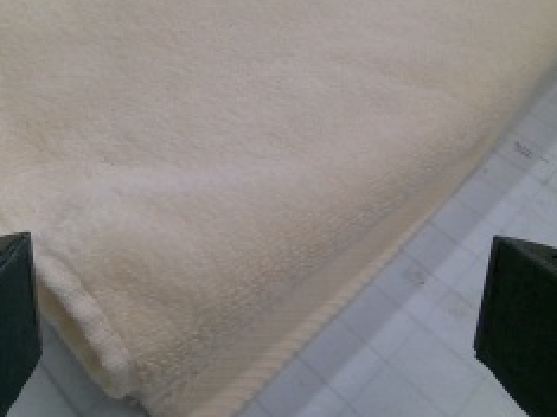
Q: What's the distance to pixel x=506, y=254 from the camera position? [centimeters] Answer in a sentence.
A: Relative to the camera, pixel x=506, y=254 sits at a depth of 9.9 cm.
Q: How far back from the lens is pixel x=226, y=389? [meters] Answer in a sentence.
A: From the viewpoint of this photo, pixel x=226, y=389 is 0.144 m away.
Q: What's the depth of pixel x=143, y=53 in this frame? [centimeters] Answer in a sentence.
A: Along the camera's viewing axis, pixel x=143, y=53 is 19.2 cm out.
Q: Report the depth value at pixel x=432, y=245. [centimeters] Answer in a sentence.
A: The camera sees pixel x=432, y=245 at a depth of 19.6 cm.
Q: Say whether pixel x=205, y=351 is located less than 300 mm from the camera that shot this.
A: Yes.
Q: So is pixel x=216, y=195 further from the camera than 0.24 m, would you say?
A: No.
